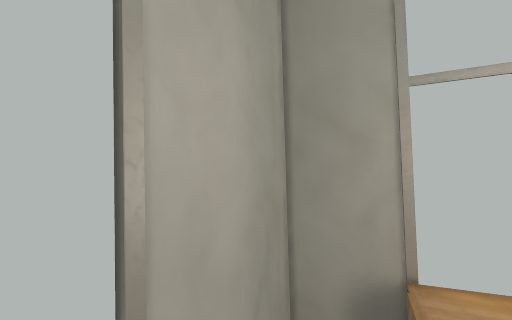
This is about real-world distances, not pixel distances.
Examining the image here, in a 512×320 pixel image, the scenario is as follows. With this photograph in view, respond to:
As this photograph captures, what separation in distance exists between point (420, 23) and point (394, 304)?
1.257 m

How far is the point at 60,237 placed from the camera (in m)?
0.342

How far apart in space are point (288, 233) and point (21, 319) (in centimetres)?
115.8

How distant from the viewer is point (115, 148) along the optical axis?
0.419m

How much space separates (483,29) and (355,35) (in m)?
0.492

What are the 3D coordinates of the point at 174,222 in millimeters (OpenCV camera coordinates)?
(-178, 136, 558)

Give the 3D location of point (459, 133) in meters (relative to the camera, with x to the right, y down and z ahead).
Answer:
(0.849, -0.111, 1.069)

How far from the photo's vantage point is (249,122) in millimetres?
949

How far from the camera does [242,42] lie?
91.9cm

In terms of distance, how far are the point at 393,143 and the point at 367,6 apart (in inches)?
26.23

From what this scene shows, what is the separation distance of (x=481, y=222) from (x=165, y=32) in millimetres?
1317

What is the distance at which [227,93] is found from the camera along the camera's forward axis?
0.802 m

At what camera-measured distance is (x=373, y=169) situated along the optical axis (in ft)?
3.931

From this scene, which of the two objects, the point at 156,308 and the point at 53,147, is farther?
the point at 156,308

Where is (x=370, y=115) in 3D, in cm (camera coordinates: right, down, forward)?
(54.0, -21.0, 120.8)

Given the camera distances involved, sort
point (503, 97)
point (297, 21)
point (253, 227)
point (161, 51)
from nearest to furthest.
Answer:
point (161, 51) → point (253, 227) → point (503, 97) → point (297, 21)

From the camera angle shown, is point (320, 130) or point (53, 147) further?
point (320, 130)

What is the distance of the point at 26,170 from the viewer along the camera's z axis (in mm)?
311

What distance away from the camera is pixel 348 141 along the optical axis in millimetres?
1244

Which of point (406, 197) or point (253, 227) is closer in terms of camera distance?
point (253, 227)

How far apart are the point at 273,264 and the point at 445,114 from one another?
0.980 meters

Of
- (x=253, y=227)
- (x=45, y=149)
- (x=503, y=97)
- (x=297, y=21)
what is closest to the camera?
(x=45, y=149)

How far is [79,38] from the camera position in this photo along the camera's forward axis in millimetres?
376
